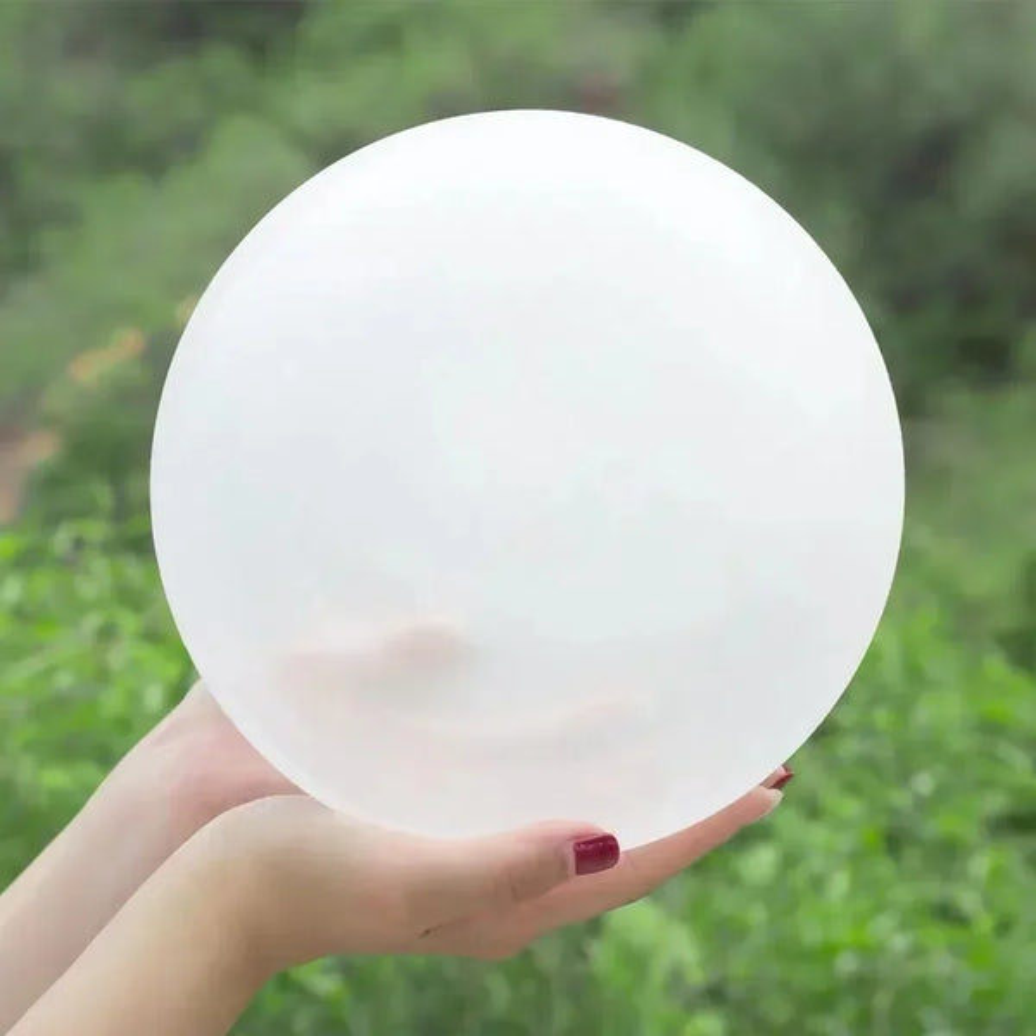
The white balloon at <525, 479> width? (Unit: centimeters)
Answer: 22.3
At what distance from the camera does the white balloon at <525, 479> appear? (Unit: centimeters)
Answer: 78.2
